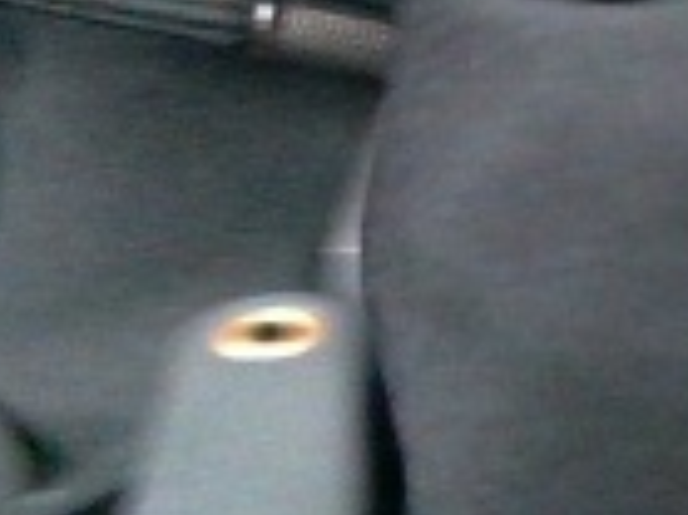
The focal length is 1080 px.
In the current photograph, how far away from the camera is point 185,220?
118 mm

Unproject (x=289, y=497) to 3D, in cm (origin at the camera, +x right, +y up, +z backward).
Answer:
(-0.3, -1.4, -6.6)

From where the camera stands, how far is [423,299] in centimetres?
7.3

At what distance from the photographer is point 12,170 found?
123mm

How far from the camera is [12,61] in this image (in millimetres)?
121

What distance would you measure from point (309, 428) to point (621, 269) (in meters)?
0.023

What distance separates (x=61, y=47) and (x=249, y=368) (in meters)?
0.054

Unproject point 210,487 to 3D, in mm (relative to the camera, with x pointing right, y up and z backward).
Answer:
(-7, -13, -68)

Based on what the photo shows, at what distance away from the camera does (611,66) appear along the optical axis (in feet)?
0.219

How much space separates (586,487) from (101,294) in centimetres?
7.0

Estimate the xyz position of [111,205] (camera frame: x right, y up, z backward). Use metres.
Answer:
(-0.024, 0.006, -0.119)

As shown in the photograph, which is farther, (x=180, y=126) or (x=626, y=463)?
(x=180, y=126)

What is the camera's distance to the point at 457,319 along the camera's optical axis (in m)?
0.070

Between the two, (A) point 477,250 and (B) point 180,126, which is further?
(B) point 180,126

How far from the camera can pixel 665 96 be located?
64 mm

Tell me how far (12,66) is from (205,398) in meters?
0.060

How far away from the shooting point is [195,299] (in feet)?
0.391

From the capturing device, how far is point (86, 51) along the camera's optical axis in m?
0.117

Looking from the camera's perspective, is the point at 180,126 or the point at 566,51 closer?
the point at 566,51
